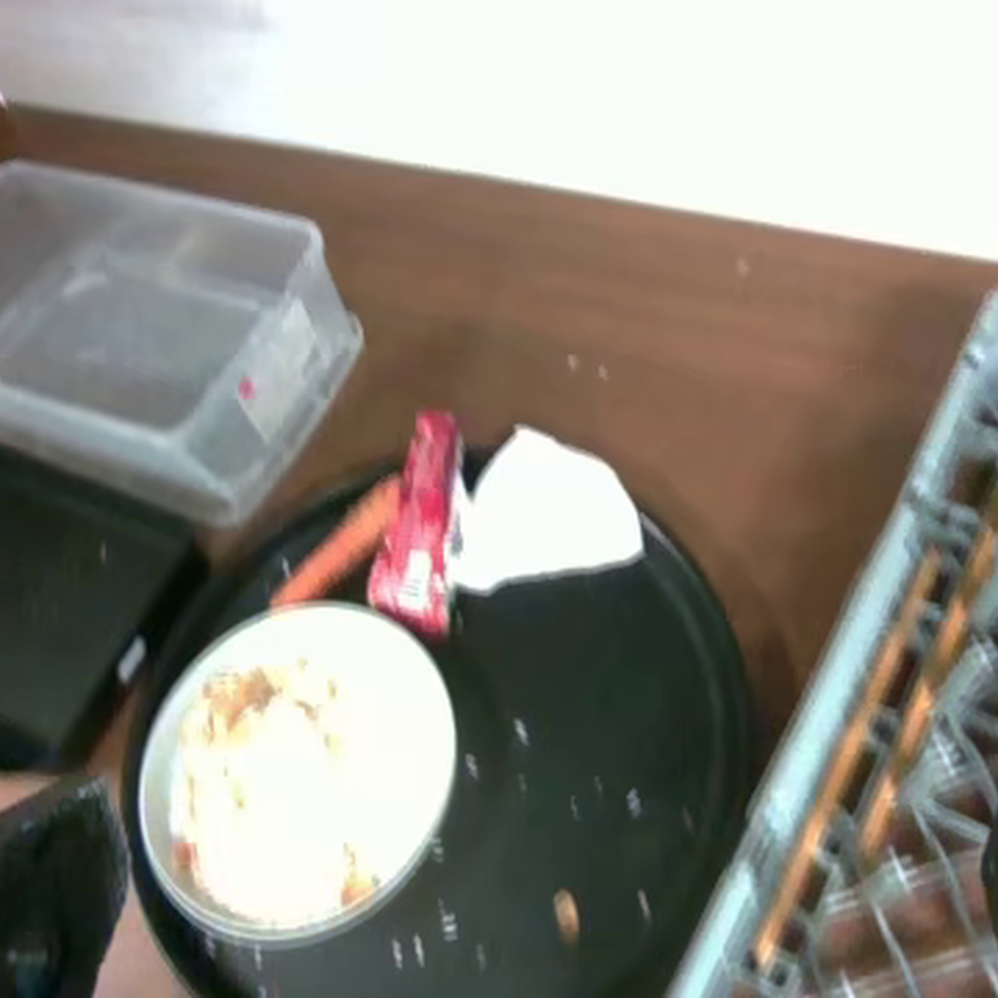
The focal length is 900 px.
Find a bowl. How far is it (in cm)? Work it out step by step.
Pixel: (342, 636)
Edge pixels: (298, 605), (298, 943)
Apparent size = 943 - 605 = 338 px
Actual size ≈ 18.9 cm
Depth = focal length · actual size / apparent size = 900 · 18.9 / 338 = 50.3 cm
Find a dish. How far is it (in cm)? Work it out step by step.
Pixel: (300, 760)
Edge pixels: (289, 942), (307, 604)
Apparent size = √((307 - 289)² + (942 - 604)²) = 338 px
Actual size ≈ 18.8 cm
Depth = focal length · actual size / apparent size = 900 · 18.8 / 338 = 50.1 cm
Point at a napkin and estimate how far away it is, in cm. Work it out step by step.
Pixel: (553, 522)
Edge pixels: (459, 518), (622, 486)
Apparent size = √((622 - 459)² + (518 - 486)²) = 166 px
Actual size ≈ 10.5 cm
Depth = focal length · actual size / apparent size = 900 · 10.5 / 166 = 56.9 cm
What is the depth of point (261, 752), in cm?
51.1
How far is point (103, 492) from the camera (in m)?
0.643
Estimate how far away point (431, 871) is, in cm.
48.4
